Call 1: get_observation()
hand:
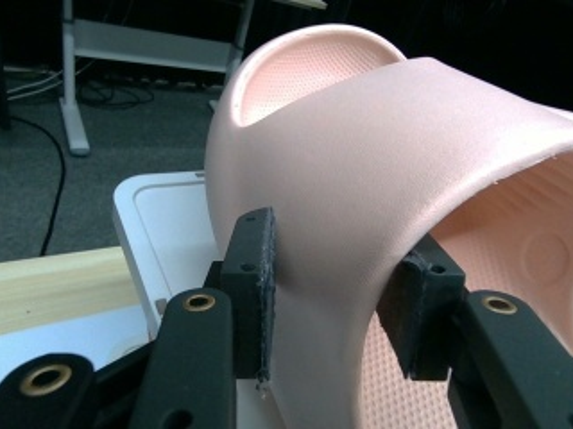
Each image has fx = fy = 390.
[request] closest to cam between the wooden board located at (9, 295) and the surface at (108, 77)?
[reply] wooden board located at (9, 295)
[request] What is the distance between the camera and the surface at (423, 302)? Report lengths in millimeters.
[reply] 73
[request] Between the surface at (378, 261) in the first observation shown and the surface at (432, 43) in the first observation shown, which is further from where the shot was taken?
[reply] surface at (432, 43) in the first observation shown
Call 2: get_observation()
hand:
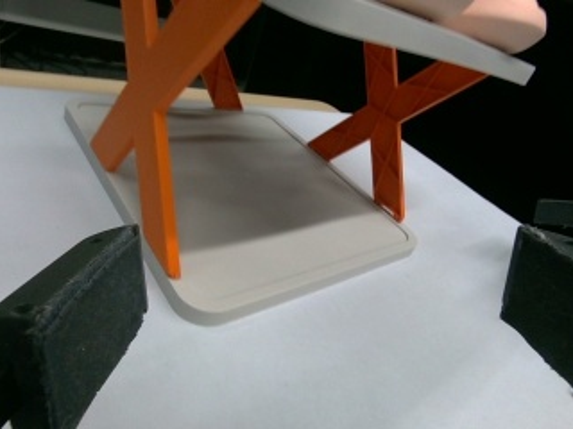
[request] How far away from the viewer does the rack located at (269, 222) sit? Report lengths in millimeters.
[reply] 303
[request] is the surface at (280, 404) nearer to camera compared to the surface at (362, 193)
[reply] Yes.
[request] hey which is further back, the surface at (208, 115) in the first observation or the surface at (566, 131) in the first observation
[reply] surface at (208, 115) in the first observation
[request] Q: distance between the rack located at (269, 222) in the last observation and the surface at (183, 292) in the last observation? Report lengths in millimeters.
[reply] 104
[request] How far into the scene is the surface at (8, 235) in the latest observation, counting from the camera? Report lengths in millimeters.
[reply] 219
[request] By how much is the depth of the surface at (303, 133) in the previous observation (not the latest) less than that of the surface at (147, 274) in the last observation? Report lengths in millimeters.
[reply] 118
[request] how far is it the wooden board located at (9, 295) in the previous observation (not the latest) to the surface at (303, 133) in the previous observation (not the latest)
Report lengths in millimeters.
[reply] 346
